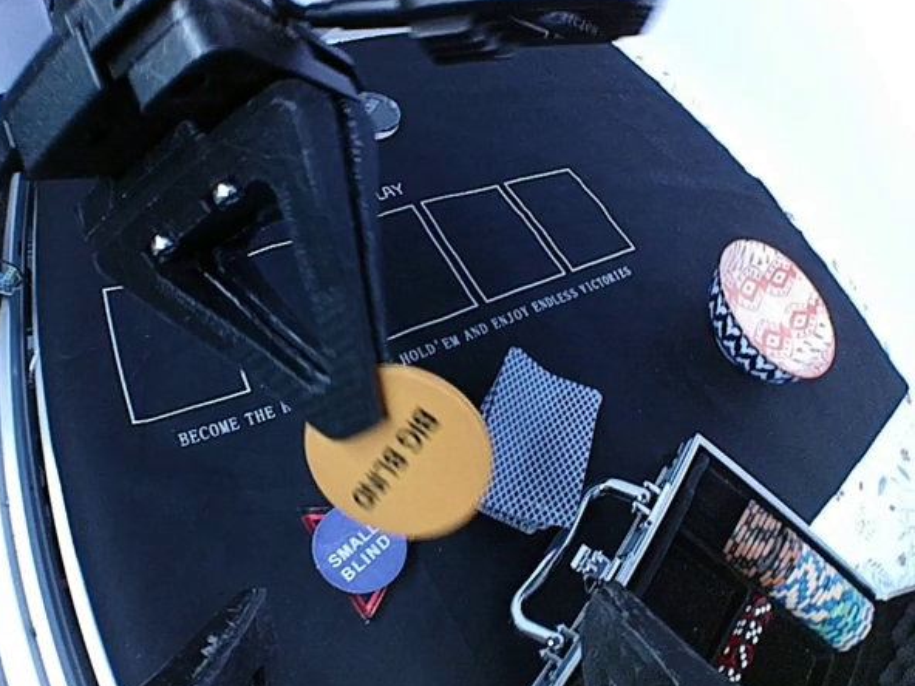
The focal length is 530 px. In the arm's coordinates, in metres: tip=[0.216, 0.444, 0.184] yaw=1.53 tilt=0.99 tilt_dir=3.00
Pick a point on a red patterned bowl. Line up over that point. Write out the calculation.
Red patterned bowl: at (772, 325)
Going straight down, the gripper lands at: (377, 624)
Error right in the picture ≈ 0.309 m
Error up in the picture ≈ 0.194 m
Picture right, in the arm's axes = (cos(yaw), sin(yaw)) = (cos(1.53), sin(1.53)) = (0.041, 0.999)
Picture up, in the arm's axes = (-sin(yaw), cos(yaw)) = (-0.999, 0.041)
Move = error right · picture right + error up · picture up = 0.309 · (0.041, 0.999) + 0.194 · (-0.999, 0.041) = (-0.181, 0.317) m
Target = tip + move = (0.216, 0.444) + (-0.181, 0.317) = (0.035, 0.761) m
Distance to move = √((-0.181)² + 0.317²) = 0.365 m
Lined up already (within 0.02 m)? 0.365 ≥ 0.02, so no
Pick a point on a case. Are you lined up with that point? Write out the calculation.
Case: at (693, 603)
Going straight down, the gripper lands at: (377, 624)
Error right in the picture ≈ 0.182 m
Error up in the picture ≈ -0.004 m
Picture right, in the arm's axes = (cos(yaw), sin(yaw)) = (cos(1.53), sin(1.53)) = (0.041, 0.999)
Picture up, in the arm's axes = (-sin(yaw), cos(yaw)) = (-0.999, 0.041)
Move = error right · picture right + error up · picture up = 0.182 · (0.041, 0.999) + (-0.004) · (-0.999, 0.041) = (0.011, 0.182) m
Target = tip + move = (0.216, 0.444) + (0.011, 0.182) = (0.227, 0.626) m
Distance to move = √(0.011² + 0.182²) = 0.182 m
Lined up (within 0.02 m)? 0.182 ≥ 0.02, so no
